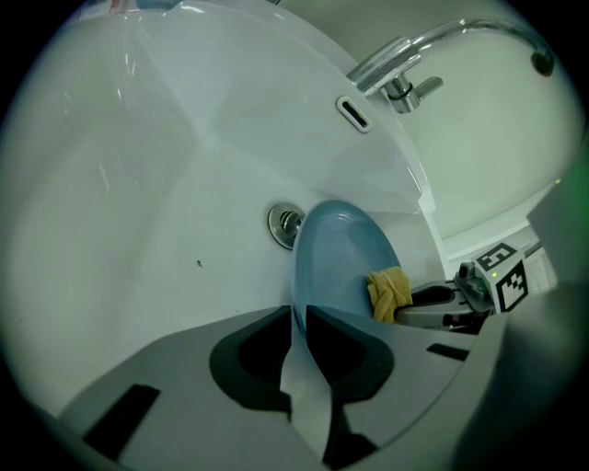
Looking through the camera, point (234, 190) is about 12.8 centimetres away.
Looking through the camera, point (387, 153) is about 15.7 centimetres away.
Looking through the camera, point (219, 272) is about 9.9 centimetres away.
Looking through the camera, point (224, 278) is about 10.0 centimetres away.
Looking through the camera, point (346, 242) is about 19.3 centimetres away.
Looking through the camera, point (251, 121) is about 11.7 centimetres away.
